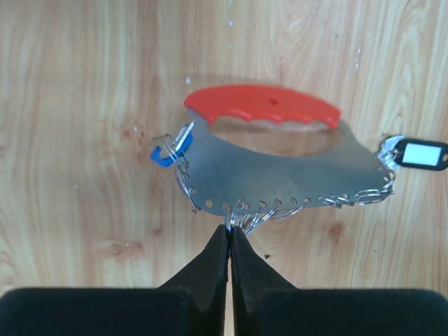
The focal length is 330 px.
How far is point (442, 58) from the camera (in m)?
0.234
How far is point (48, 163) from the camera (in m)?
0.244
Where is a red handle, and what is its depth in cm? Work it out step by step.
Position in the image: (246, 102)
Edge pixels: (184, 101), (337, 109)
Size in the image = sqrt((337 - 184)**2 + (109 - 101)**2) = 153 px
Actual size ~ 11.0 cm
Depth = focal length * actual size / size in the image = 330 * 11.0 / 153 = 23.7 cm
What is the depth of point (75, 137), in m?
0.239
